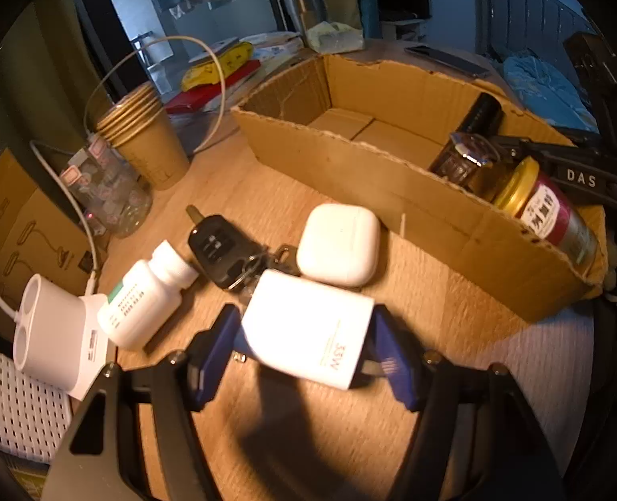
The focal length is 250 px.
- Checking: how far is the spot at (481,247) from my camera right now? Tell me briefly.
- The estimated depth of the spot at (481,247) from the camera is 0.09 metres.
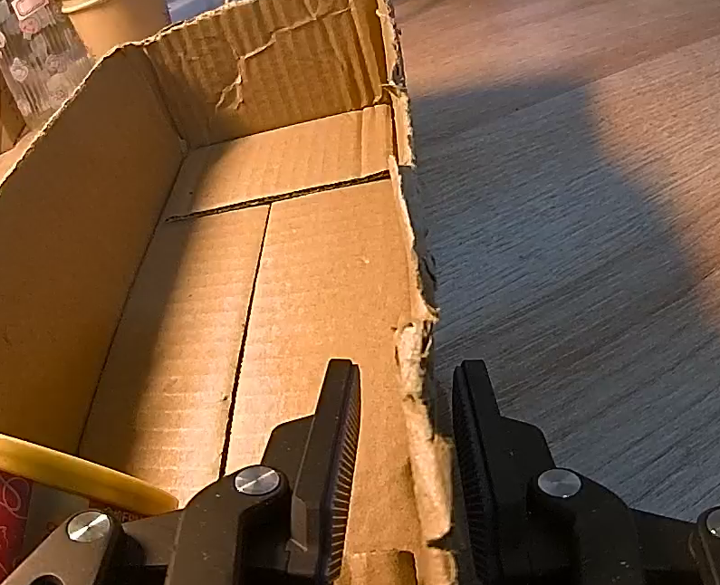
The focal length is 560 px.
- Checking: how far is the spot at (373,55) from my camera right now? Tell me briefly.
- The estimated depth of the spot at (373,55) from the camera is 0.23 metres.
